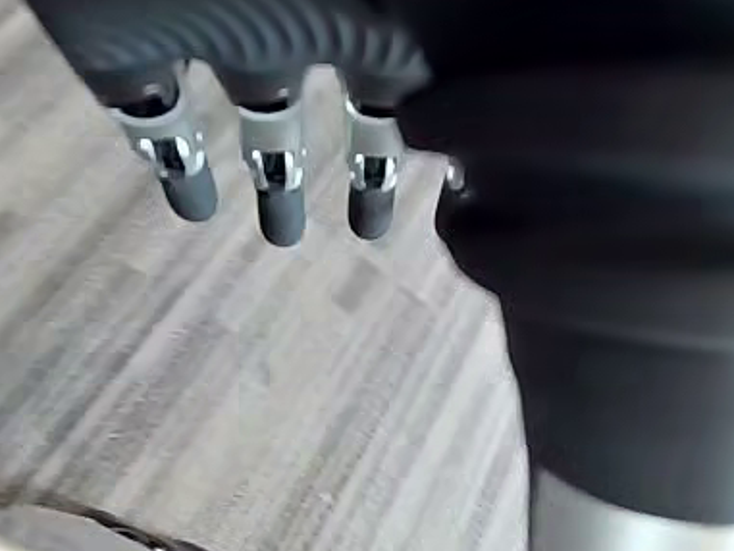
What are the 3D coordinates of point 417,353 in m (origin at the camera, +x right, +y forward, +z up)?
(0.052, 0.605, -0.082)

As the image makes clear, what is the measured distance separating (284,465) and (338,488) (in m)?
0.056

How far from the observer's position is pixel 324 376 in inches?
22.26

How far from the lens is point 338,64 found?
0.085 meters

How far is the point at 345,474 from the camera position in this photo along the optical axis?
543mm

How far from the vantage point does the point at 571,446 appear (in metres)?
0.057

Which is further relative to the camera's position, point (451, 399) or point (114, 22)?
point (451, 399)

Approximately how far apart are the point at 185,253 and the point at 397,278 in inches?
8.65

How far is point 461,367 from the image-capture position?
2.028 ft

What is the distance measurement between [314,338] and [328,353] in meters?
0.020

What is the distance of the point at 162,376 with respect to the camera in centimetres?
51.7

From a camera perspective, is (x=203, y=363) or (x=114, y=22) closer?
(x=114, y=22)

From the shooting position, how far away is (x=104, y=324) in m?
0.514

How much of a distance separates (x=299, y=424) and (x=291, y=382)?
0.041 meters

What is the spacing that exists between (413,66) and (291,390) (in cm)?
51.1

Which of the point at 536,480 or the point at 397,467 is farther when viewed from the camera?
the point at 397,467

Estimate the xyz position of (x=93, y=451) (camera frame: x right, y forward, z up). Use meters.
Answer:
(-0.233, 0.480, -0.150)

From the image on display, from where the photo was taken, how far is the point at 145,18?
0.256 ft

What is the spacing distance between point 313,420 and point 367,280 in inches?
6.17

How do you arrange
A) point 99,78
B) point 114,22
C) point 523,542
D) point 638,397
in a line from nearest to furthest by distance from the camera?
point 638,397 → point 114,22 → point 99,78 → point 523,542

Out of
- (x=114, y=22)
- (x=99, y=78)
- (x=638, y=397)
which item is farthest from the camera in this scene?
(x=99, y=78)

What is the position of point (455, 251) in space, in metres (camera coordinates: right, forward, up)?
(0.010, 0.064, 0.003)

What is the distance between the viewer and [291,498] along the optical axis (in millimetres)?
521
